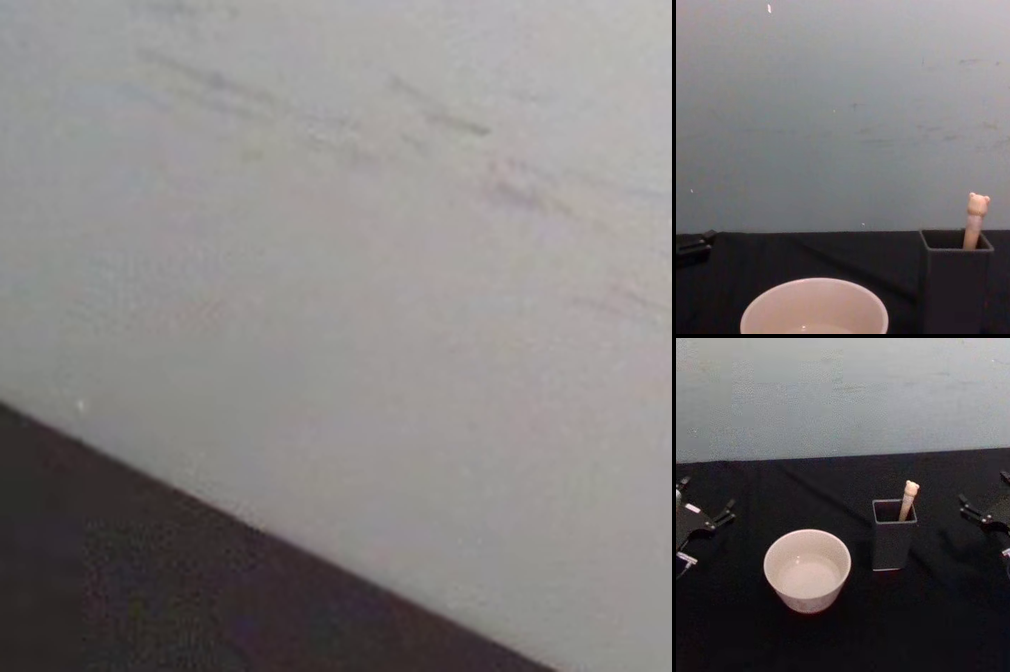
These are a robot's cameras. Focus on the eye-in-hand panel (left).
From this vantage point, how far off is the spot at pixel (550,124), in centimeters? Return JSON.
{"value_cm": 38.8}
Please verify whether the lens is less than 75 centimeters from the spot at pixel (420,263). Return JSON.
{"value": true}
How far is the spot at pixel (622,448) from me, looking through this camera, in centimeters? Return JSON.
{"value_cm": 40.4}
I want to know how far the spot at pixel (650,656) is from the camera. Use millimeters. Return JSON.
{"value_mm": 419}
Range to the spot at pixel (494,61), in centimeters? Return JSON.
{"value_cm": 39.0}
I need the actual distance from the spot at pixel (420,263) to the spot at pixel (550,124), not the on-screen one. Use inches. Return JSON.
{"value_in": 2.7}
